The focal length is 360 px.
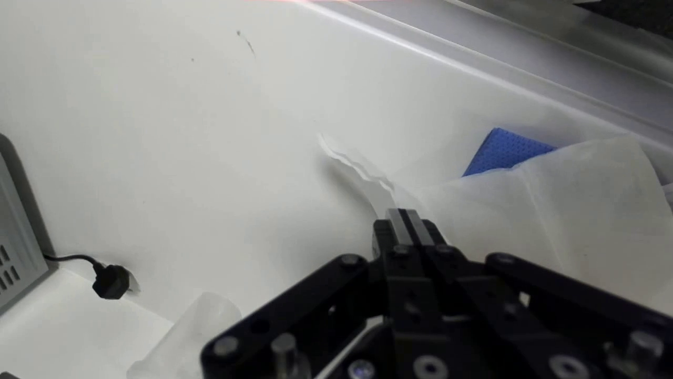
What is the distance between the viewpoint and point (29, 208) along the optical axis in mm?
556

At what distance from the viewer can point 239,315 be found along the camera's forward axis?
20.90 inches

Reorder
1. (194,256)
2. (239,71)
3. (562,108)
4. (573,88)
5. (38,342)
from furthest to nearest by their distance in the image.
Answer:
(38,342) → (194,256) → (239,71) → (573,88) → (562,108)

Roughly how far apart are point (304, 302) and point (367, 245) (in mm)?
271

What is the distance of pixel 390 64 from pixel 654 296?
271 mm

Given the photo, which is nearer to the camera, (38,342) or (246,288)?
(246,288)

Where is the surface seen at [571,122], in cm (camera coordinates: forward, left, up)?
(23.9, -16.0, 4.4)

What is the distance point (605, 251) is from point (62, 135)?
557 millimetres

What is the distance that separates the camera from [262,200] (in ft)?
1.238

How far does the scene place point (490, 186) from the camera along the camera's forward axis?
10.71 inches

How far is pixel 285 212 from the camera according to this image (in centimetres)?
37.7

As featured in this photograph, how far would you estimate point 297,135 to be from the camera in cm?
31.6

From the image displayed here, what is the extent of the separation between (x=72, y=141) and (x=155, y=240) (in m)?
0.158

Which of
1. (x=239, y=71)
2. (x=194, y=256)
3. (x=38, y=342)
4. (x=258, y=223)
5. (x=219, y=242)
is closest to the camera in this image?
(x=239, y=71)

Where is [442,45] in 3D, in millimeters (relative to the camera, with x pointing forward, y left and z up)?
(259, -80, 103)

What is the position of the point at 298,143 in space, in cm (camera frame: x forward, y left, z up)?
(32.0, 2.9, 4.0)

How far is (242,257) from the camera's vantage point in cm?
44.9

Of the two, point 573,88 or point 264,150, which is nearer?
point 573,88

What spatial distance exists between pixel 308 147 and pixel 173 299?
40.6 centimetres

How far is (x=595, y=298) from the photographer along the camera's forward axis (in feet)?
0.325

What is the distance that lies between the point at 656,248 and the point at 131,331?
69.6 centimetres

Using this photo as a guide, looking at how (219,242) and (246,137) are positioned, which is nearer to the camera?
(246,137)

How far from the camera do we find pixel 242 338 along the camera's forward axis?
0.284 ft
